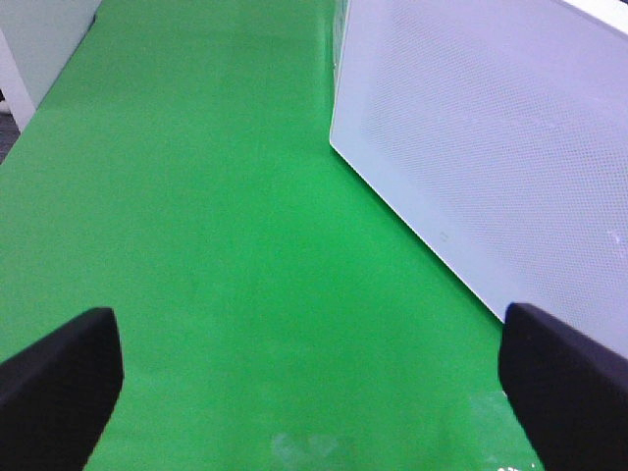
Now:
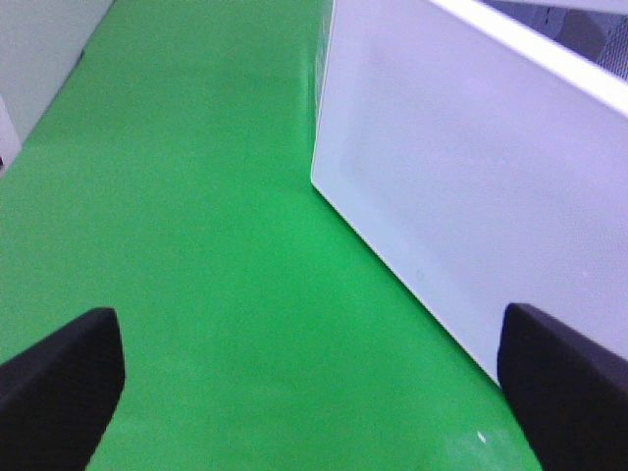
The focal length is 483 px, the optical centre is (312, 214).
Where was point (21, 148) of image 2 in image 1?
[35, 111]
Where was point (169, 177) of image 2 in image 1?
[185, 139]
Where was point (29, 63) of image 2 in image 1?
[43, 25]
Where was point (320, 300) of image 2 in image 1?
[339, 261]
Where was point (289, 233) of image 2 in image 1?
[308, 194]
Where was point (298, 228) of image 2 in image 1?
[317, 189]
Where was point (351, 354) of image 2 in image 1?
[372, 314]
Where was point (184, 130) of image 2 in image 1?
[200, 93]
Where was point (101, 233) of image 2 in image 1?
[118, 194]
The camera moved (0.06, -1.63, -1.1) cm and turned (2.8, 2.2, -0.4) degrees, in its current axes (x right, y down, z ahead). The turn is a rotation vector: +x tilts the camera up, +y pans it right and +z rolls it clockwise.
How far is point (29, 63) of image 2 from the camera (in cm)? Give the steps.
Same point in image 1: (43, 25)
Lens distortion: small
With the camera's turn undone = (43, 25) rotated by (-2.8, -2.2, 0.4) degrees = (25, 46)
Shift in y = 46 - 63 = -17 px
Pixels from centre = 46 - 214 = -168 px
Depth = (focal length * move down - pixels from centre * move ahead) / shift = (483 * (-1.63) - (-168) * (-1.1)) / (-17) = (-787.29 - 184.8) / (-17) = -972.09 / (-17) = 57.2 cm
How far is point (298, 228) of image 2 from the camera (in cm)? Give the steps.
Same point in image 1: (317, 189)
Lens distortion: small
With the camera's turn undone = (317, 189) rotated by (-2.8, -2.2, 0.4) degrees = (299, 213)
Shift in y = 213 - 228 = -15 px
Pixels from centre = 213 - 214 = -1 px
Depth = (focal length * move down - pixels from centre * move ahead) / shift = (483 * (-1.63) - (-1) * (-1.1)) / (-15) = (-787.29 - 1.1) / (-15) = -788.39 / (-15) = 52.6 cm
